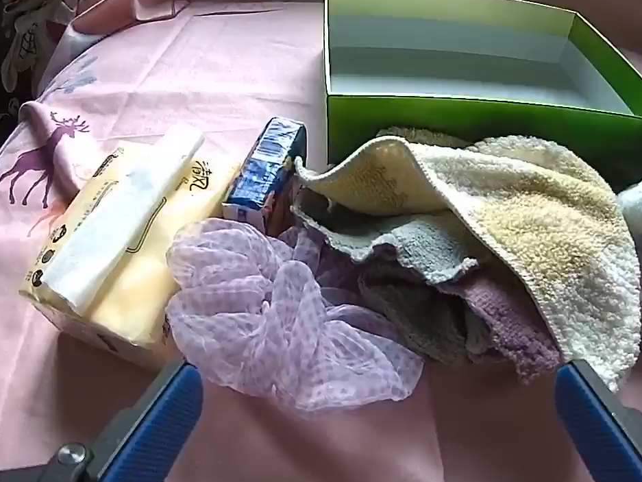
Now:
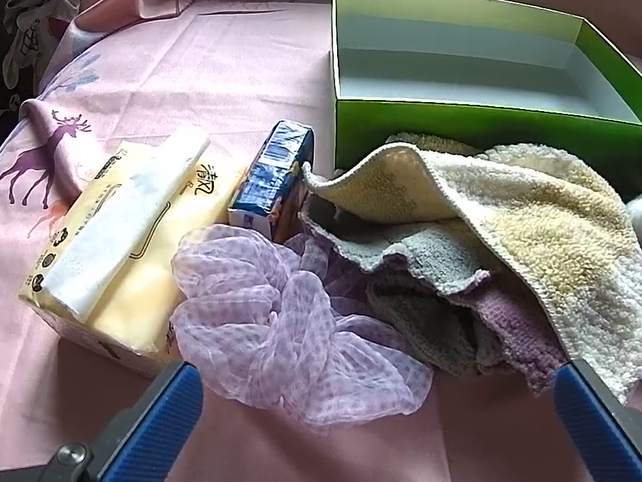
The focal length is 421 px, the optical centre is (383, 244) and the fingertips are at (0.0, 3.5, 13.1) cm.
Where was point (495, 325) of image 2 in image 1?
[483, 312]
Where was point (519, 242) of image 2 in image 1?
[507, 231]
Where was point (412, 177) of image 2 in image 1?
[402, 170]
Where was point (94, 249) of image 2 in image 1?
[92, 244]
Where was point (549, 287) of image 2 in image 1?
[537, 275]
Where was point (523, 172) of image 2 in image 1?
[511, 162]
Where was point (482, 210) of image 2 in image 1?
[471, 200]
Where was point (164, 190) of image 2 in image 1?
[159, 187]
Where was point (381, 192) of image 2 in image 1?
[372, 184]
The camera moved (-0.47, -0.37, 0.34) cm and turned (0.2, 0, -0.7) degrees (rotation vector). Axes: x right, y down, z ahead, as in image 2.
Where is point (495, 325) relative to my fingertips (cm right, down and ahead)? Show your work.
In image 1: (483, 312)
Lens distortion: too large to triangulate
Estimated depth ≈ 16.3 cm
Right of the camera ≈ 4.5 cm
Down from the camera ≈ 3.2 cm
From the fingertips = (right, down, depth) - fingertips = (4.5, 3.2, 16.3) - (0.0, 3.5, 13.1) = (4.5, -0.3, 3.2) cm
Would closing now pinch that exact spot? no
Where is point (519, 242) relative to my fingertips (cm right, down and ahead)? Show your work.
In image 1: (507, 231)
Lens distortion: too large to triangulate
Estimated depth ≈ 17.7 cm
Right of the camera ≈ 5.9 cm
Down from the camera ≈ -0.1 cm
From the fingertips = (right, down, depth) - fingertips = (5.9, -0.1, 17.7) - (0.0, 3.5, 13.1) = (5.9, -3.6, 4.6) cm
Would closing now pinch that exact spot? no
